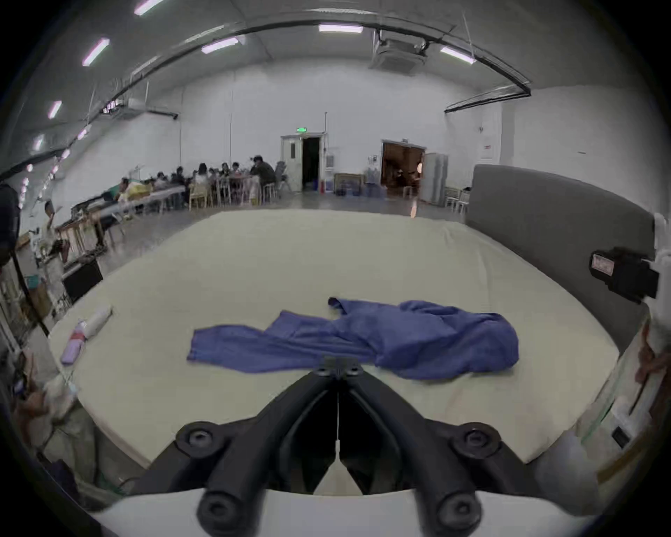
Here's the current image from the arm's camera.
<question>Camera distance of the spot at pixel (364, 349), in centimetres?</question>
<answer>About 31.2 cm</answer>
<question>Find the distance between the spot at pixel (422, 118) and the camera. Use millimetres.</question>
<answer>About 5496 mm</answer>
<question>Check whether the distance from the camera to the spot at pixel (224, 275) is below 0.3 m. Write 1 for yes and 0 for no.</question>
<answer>0</answer>
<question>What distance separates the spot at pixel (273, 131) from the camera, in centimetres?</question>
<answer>About 568.1 cm</answer>
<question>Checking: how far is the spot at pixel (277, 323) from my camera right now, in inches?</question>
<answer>About 14.7 in</answer>
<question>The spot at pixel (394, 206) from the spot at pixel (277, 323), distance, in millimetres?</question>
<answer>About 5521 mm</answer>
